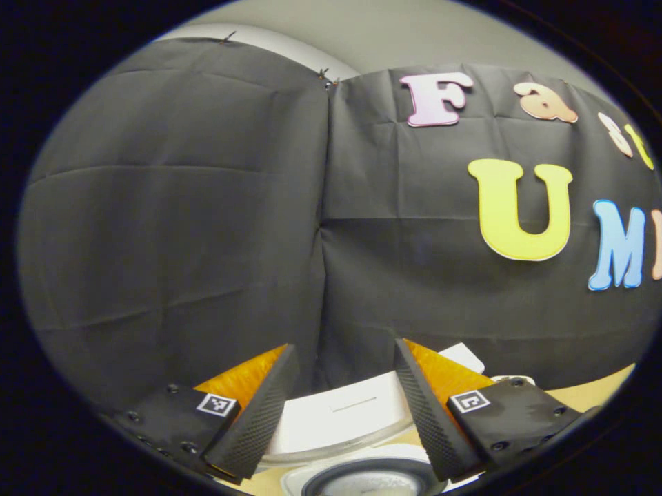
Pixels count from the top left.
the point at 376,160 distance from viewpoint = 75.2 cm
estimated depth of the point at 258,164 = 66.0 cm
the point at 409,211 observed depth = 67.2 cm
